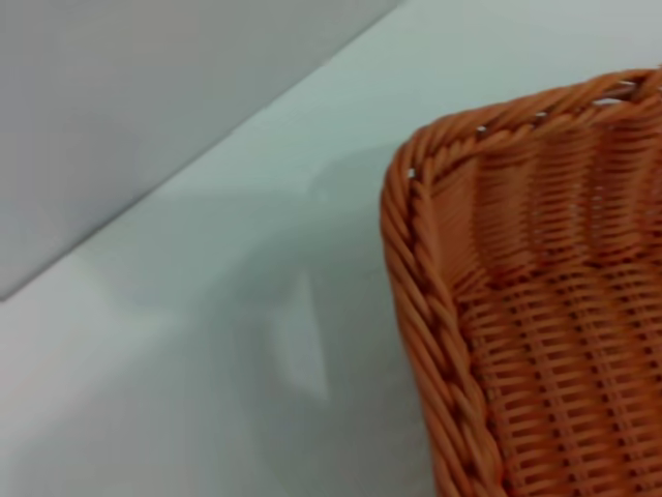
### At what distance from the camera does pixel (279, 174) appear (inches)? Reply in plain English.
In camera coordinates, pixel (279, 174) has a depth of 12.4 inches.

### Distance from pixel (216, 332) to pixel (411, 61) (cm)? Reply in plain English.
Between pixel (411, 61) and pixel (216, 332), the distance is 17.3 centimeters.

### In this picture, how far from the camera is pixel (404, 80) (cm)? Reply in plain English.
Pixel (404, 80) sits 33.2 centimeters from the camera.

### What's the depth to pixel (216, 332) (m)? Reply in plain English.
The z-distance from the camera to pixel (216, 332) is 0.290 meters.

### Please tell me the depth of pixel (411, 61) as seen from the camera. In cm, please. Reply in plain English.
From the lens, pixel (411, 61) is about 33.5 centimeters away.

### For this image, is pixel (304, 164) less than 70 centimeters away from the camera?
yes

